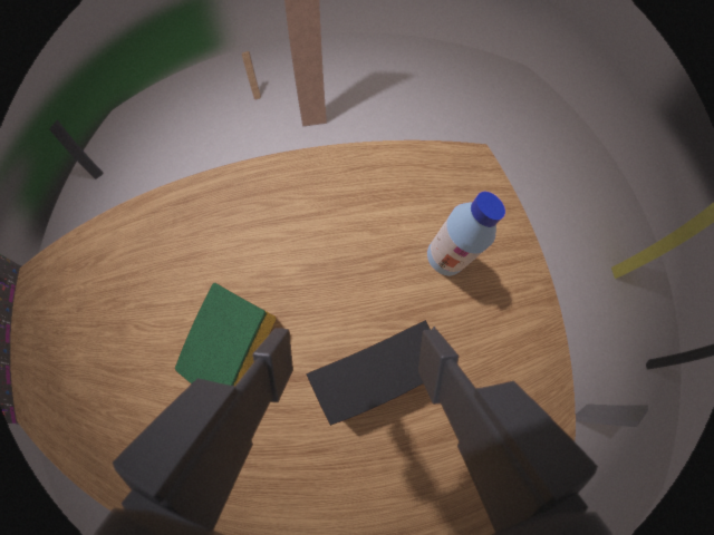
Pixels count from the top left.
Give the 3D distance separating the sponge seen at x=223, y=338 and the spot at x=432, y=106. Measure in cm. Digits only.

228.0

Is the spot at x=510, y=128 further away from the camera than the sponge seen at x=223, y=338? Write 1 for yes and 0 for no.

1

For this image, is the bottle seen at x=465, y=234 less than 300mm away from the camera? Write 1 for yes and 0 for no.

1

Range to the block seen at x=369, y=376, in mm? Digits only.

190

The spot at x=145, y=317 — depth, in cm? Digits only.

24.1

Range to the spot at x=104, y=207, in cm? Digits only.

129.0

